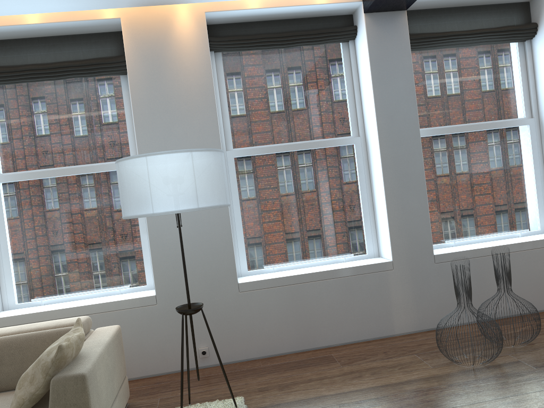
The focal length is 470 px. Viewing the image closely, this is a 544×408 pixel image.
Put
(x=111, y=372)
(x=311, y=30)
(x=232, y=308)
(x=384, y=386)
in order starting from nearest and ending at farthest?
(x=111, y=372), (x=384, y=386), (x=232, y=308), (x=311, y=30)

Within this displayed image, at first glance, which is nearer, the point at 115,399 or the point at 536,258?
the point at 115,399

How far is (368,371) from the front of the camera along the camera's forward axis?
3.52 metres

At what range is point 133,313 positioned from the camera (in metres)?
3.93

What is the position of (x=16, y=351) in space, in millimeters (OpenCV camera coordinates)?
(-1624, 939, 2991)

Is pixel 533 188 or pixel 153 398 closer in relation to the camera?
pixel 153 398

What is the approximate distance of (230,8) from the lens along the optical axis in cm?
402

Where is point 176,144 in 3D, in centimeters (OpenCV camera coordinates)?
(-81, -50, 397)

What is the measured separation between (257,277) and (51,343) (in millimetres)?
1781

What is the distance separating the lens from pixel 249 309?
4.06 m

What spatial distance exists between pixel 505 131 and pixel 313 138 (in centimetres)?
196

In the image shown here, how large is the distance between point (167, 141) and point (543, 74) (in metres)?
3.68

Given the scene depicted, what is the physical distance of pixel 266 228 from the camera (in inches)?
174

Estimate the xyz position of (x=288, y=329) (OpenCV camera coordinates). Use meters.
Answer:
(0.14, 1.09, 4.10)

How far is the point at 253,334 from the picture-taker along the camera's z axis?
160 inches

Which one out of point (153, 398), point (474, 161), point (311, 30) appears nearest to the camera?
point (153, 398)

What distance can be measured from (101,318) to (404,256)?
2.67 metres

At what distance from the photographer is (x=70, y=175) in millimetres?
4172

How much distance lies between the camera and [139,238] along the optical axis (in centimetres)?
426

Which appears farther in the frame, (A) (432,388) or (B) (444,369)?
(B) (444,369)

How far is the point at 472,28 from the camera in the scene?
4.59 metres

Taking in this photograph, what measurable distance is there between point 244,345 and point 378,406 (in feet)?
4.67

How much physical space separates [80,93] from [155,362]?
8.03ft
